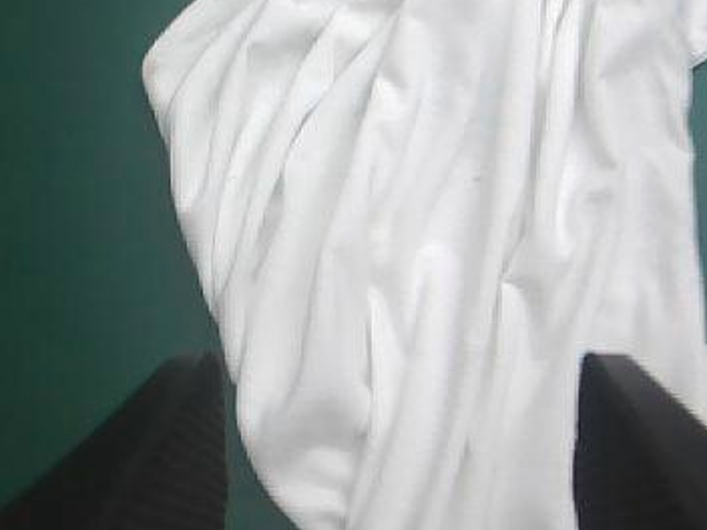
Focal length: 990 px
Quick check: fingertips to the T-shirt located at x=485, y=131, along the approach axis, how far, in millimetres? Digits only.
273
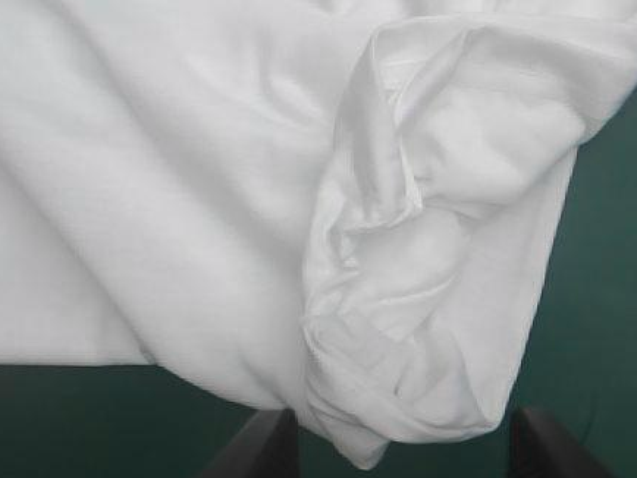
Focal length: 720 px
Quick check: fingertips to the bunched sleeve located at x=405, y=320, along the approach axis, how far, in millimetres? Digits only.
124
